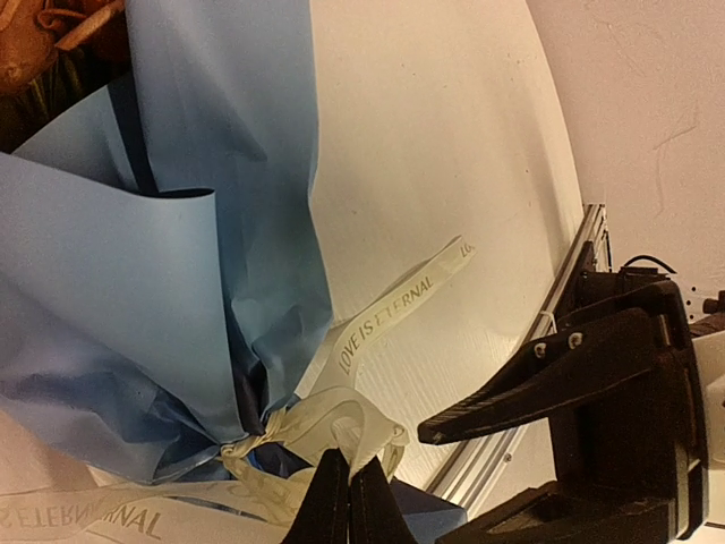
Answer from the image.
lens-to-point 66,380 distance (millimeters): 87
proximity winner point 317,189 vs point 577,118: point 317,189
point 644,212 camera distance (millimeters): 533
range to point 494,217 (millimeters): 354
